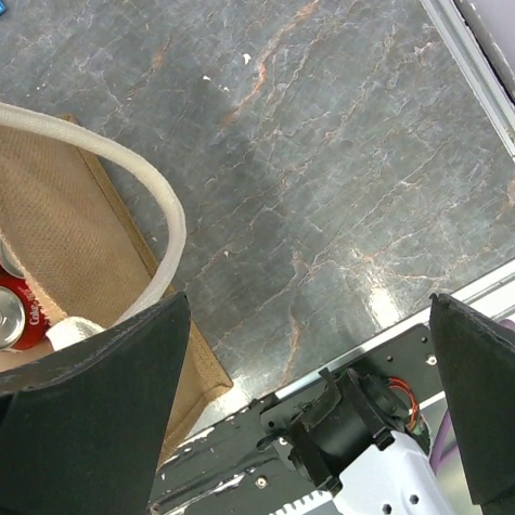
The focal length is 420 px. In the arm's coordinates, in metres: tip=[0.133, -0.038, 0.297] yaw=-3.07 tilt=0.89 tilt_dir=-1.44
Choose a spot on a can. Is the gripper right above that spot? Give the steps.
Can: at (5, 320)
Where the gripper would land: (330, 278)
Error right in the picture ≈ -0.258 m
Error up in the picture ≈ -0.031 m
Picture right, in the arm's axes = (cos(yaw), sin(yaw)) = (cos(-3.07), sin(-3.07)) = (-0.997, -0.072)
Picture up, in the arm's axes = (-sin(yaw), cos(yaw)) = (0.072, -0.997)
Move = error right × picture right + error up × picture up = -0.258 × (-0.997, -0.072) + (-0.031) × (0.072, -0.997) = (0.255, 0.049) m
New position = tip + move = (0.133, -0.038) + (0.255, 0.049) = (0.388, 0.011) m
Distance to move = √(0.255² + 0.049²) = 0.260 m
Lined up (within 0.02 m)? 0.260 ≥ 0.02, so no
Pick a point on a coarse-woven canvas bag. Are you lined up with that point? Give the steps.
Coarse-woven canvas bag: at (49, 197)
Where the gripper would land: (330, 278)
Error right in the picture ≈ -0.183 m
Error up in the picture ≈ 0.060 m
Picture right, in the arm's axes = (cos(yaw), sin(yaw)) = (cos(-3.07), sin(-3.07)) = (-0.997, -0.072)
Picture up, in the arm's axes = (-sin(yaw), cos(yaw)) = (0.072, -0.997)
Move = error right × picture right + error up × picture up = -0.183 × (-0.997, -0.072) + 0.060 × (0.072, -0.997) = (0.187, -0.047) m
New position = tip + move = (0.133, -0.038) + (0.187, -0.047) = (0.320, -0.085) m
Distance to move = √(0.187² + (-0.047)²) = 0.193 m
Lined up (within 0.02 m)? 0.193 ≥ 0.02, so no
